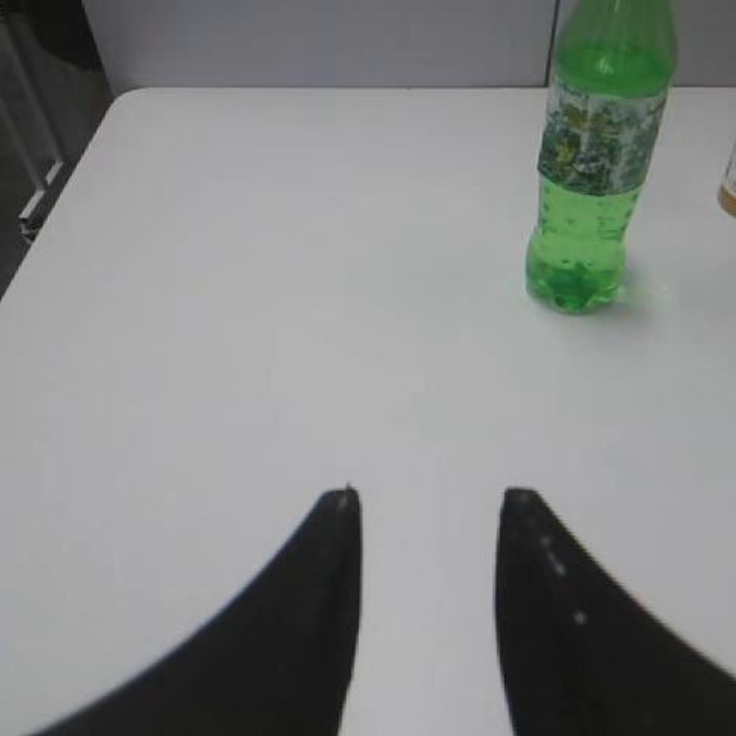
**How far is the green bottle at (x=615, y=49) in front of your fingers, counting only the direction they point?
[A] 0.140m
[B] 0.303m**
B

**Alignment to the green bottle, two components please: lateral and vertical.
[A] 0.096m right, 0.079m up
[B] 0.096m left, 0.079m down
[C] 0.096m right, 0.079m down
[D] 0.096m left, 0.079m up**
A

